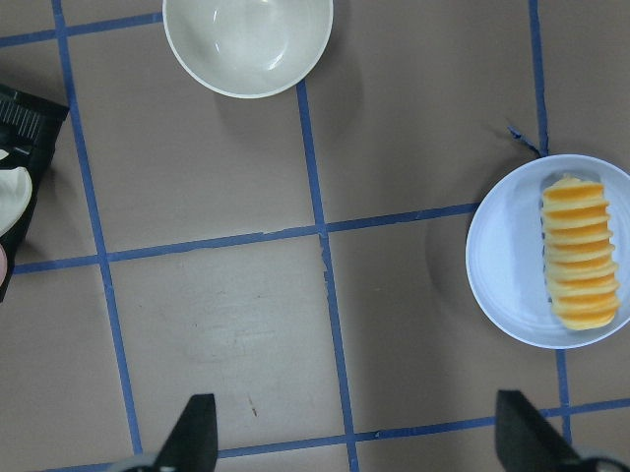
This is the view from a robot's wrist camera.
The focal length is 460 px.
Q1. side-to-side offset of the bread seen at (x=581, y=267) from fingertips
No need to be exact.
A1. 0.24 meters right

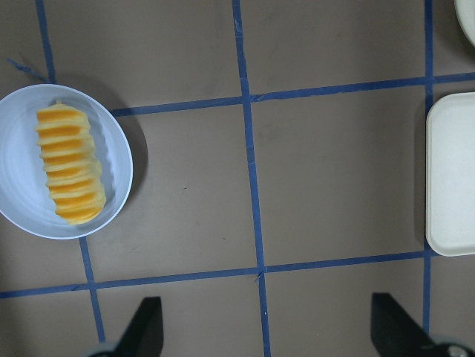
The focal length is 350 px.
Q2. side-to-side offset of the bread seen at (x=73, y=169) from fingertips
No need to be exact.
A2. 0.22 meters left

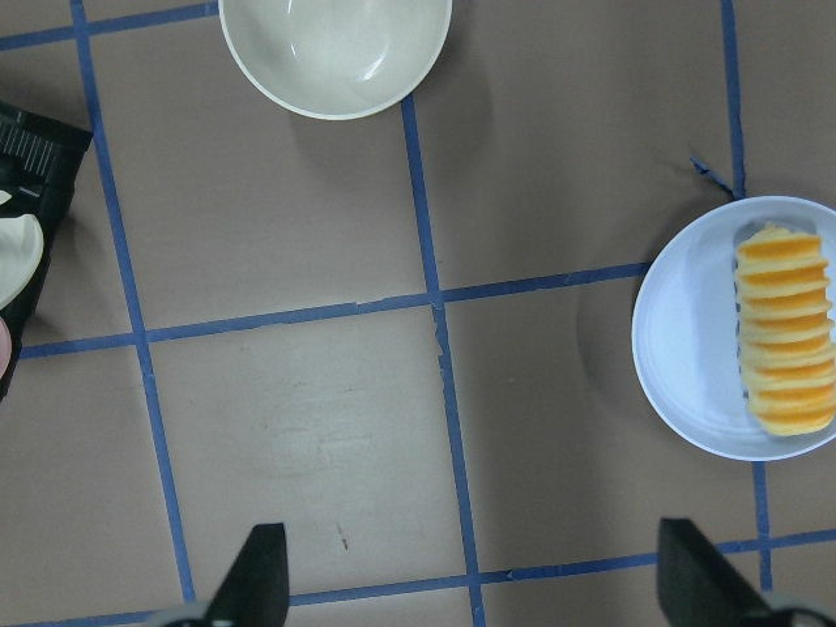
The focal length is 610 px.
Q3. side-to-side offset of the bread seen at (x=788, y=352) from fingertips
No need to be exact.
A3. 0.25 meters right

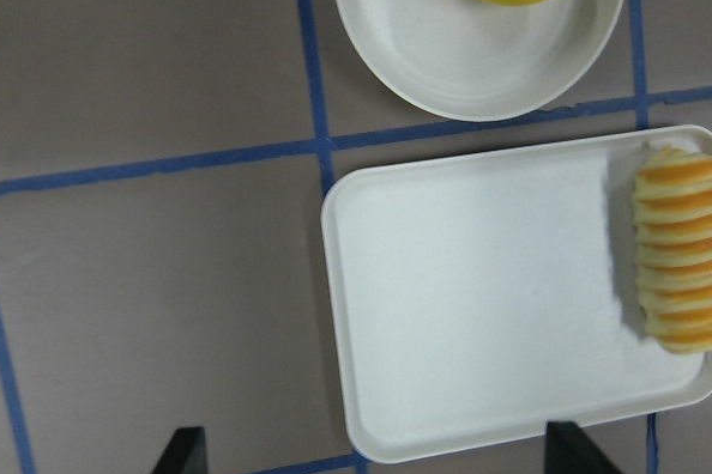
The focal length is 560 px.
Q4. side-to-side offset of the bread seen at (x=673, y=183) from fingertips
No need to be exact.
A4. 0.22 meters right

